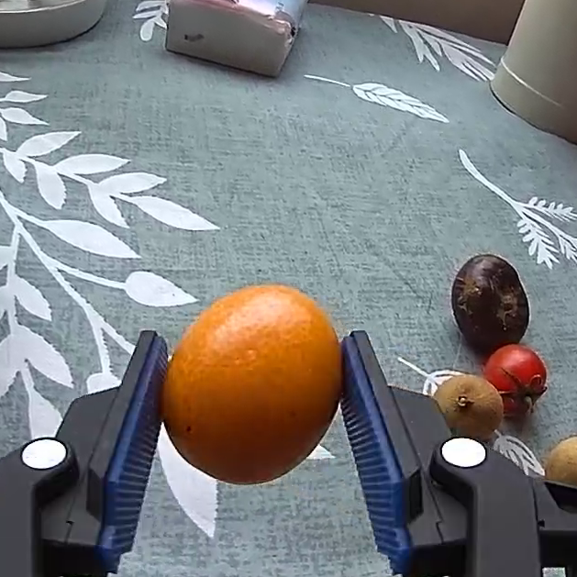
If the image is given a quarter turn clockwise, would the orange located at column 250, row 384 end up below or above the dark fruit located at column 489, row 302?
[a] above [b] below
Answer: [a] above
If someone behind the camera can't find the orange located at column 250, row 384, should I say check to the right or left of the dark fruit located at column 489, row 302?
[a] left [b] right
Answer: [a] left
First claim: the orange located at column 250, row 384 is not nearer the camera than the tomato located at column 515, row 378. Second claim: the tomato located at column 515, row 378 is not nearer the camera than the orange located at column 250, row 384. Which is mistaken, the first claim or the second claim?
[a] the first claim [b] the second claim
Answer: [a] the first claim
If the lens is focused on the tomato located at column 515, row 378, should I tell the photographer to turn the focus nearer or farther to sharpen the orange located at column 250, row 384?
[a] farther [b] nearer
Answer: [b] nearer
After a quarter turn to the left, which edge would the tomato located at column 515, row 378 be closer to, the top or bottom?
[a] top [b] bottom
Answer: [a] top
